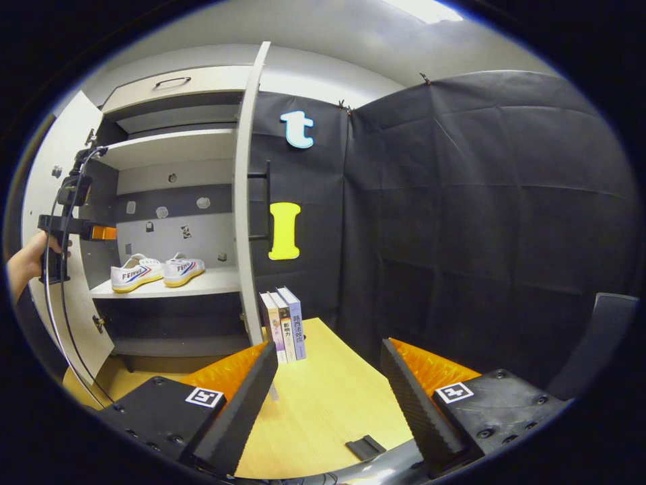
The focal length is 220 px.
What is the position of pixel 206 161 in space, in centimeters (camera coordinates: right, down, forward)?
(-42.7, -34.0, 65.1)

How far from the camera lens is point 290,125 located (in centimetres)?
97.0

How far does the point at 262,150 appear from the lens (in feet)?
2.951

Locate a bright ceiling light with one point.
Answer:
(424,10)

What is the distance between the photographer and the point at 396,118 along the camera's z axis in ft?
2.820

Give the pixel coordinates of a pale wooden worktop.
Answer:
[324, 404]

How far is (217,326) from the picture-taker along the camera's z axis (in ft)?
1.921

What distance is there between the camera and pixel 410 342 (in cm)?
86.7

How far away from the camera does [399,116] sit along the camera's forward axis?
2.759 ft

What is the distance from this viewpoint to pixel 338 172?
45.12 inches

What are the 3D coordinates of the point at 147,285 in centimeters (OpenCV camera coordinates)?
(-48.0, 13.0, 42.8)

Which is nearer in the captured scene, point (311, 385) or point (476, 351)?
point (311, 385)

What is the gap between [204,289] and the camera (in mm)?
449

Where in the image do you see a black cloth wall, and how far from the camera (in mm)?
(485, 202), 594 mm

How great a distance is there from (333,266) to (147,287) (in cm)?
92.0

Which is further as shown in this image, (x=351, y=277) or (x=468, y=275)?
(x=351, y=277)

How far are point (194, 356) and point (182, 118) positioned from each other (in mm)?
841

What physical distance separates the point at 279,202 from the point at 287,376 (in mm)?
804

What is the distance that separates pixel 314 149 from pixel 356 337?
48.11 inches

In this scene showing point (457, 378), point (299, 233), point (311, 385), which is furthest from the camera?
point (299, 233)
